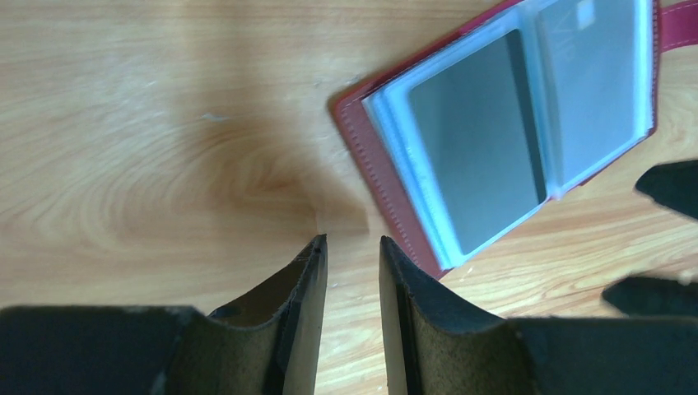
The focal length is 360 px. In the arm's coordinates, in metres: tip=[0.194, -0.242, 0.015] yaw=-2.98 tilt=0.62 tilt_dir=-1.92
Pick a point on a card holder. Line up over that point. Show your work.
Card holder: pixel (502, 115)
Going straight down, the gripper lands at: (345, 234)
Gap right in the image ≈ 0.065 m
Gap up in the image ≈ 0.051 m
Image right, in the arm's axes = (cos(yaw), sin(yaw)) = (cos(-2.98), sin(-2.98)) = (-0.987, -0.161)
Image up, in the arm's axes = (-sin(yaw), cos(yaw)) = (0.161, -0.987)
Move = gap right × image right + gap up × image up = 0.065 × (-0.987, -0.161) + 0.051 × (0.161, -0.987) = (-0.056, -0.061) m
Target = tip + move = (0.194, -0.242) + (-0.056, -0.061) = (0.138, -0.303) m
Distance to move = √((-0.056)² + (-0.061)²) = 0.083 m
Lined up already (within 0.02 m)? 0.083 ≥ 0.02, so no
